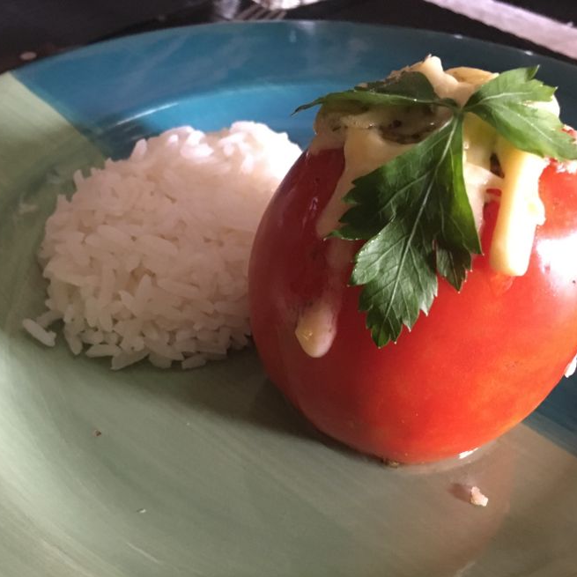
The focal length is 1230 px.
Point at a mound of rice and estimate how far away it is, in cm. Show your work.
Pixel: (160, 246)
Edge pixels: (70, 349), (266, 127)
Size in pixels = sqrt((266 - 70)^2 + (349 - 127)^2) = 296 px
Real size ≈ 7.3 cm
Depth = focal length * real size / size in pixels = 1230 * 7.3 / 296 = 30.3 cm
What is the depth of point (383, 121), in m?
0.236
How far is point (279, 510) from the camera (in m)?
0.266
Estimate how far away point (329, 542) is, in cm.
25.9
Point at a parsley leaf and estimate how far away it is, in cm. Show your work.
Pixel: (410, 232)
Edge pixels: (377, 344), (453, 117)
Size in pixels = sqrt((453 - 377)^2 + (344 - 117)^2) = 239 px
Real size ≈ 4.4 cm
Depth = focal length * real size / size in pixels = 1230 * 4.4 / 239 = 22.6 cm
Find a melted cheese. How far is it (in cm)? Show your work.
Pixel: (475, 167)
Edge pixels: (295, 331), (554, 101)
Size in pixels = sqrt((554 - 295)^2 + (331 - 101)^2) = 346 px
Real size ≈ 6.5 cm
Depth = focal length * real size / size in pixels = 1230 * 6.5 / 346 = 23.1 cm
